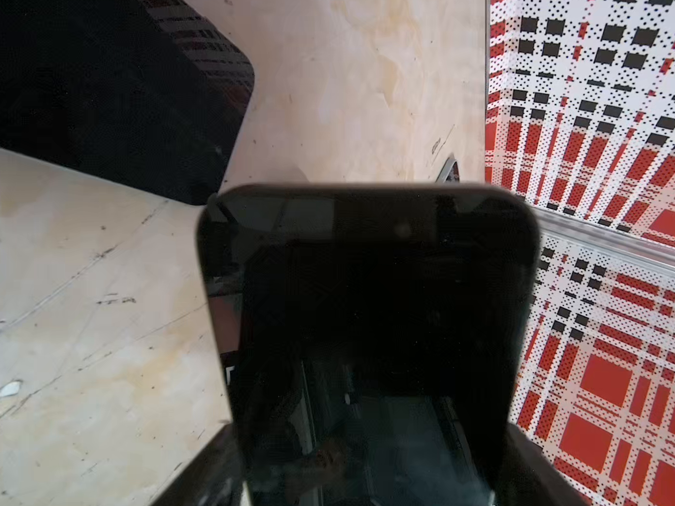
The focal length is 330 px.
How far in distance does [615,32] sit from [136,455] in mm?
604

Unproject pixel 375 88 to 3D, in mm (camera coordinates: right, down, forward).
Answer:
(31, -120, 255)

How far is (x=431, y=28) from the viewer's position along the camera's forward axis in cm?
29.0

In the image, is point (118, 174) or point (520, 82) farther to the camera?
point (520, 82)

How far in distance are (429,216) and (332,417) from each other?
5.0cm

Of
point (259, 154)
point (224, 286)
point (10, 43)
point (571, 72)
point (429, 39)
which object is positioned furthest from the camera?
point (571, 72)

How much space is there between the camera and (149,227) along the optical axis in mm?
159

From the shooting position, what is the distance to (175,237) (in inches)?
6.69

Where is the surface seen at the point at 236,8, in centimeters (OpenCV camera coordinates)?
(-4.5, -10.4, 15.5)

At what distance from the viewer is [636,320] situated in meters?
0.578

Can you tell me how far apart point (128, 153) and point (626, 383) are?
31.02 inches

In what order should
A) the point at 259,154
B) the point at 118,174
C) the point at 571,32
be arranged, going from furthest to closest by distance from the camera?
the point at 571,32, the point at 259,154, the point at 118,174

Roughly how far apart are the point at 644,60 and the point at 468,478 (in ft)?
1.746

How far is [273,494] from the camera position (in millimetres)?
88

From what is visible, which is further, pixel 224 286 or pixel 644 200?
pixel 644 200

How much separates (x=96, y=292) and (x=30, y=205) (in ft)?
0.132

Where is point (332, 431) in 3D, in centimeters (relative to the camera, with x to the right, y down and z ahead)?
(-0.1, 4.1, 8.0)

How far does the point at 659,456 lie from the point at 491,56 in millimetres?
683

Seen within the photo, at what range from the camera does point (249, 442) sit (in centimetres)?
8.4

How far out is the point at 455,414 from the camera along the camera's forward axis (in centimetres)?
7.4

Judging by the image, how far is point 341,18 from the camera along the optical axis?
20.5 centimetres

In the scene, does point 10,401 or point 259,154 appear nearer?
point 10,401

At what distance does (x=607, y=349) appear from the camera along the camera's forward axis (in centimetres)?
58.2
